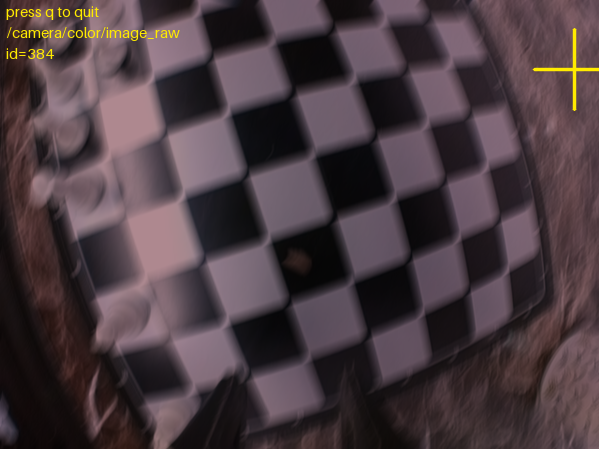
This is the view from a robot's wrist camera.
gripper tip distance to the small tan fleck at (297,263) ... 6 centimetres
